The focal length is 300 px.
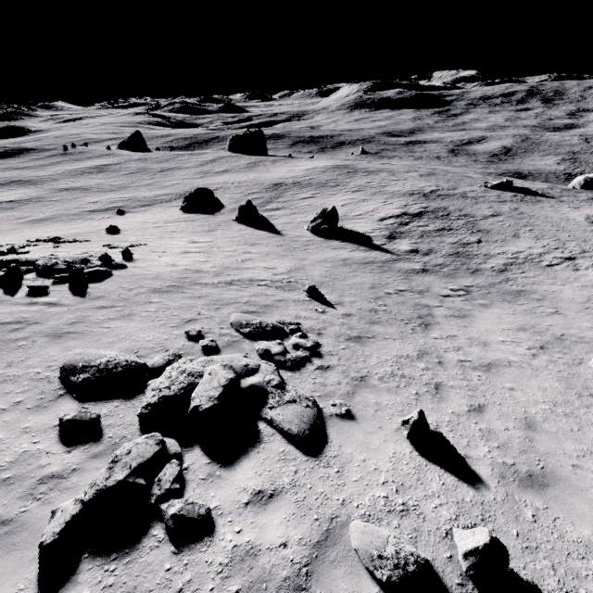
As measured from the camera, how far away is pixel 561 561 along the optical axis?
4.62m

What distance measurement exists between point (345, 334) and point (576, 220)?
30667mm

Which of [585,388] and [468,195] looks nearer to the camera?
[585,388]

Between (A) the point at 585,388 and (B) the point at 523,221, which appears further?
(B) the point at 523,221

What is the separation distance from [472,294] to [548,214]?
21964mm

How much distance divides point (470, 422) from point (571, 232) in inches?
1061

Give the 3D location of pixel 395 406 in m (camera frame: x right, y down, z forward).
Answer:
(2.53, 2.81, 7.59)

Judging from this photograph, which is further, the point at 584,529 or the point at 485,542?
the point at 584,529

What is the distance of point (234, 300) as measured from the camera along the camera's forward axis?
12.7 metres

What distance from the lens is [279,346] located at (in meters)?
9.24

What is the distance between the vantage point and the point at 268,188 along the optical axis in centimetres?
4462

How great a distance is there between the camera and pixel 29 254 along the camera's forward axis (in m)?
17.5

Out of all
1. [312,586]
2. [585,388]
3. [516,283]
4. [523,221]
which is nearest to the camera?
[312,586]

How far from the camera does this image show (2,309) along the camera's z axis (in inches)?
391

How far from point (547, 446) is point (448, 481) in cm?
305

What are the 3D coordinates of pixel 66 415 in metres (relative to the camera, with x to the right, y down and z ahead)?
(-4.54, 2.35, 5.85)

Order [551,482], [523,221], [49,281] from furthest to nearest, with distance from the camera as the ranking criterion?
[523,221] > [49,281] > [551,482]

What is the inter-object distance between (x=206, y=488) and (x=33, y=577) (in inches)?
86.6

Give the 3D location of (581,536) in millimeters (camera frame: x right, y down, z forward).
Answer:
(4812, 4045, 5008)

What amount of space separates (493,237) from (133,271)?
26.2 m

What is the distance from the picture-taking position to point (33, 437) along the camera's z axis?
5520 mm

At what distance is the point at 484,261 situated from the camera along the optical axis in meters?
20.3

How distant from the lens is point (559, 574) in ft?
14.6
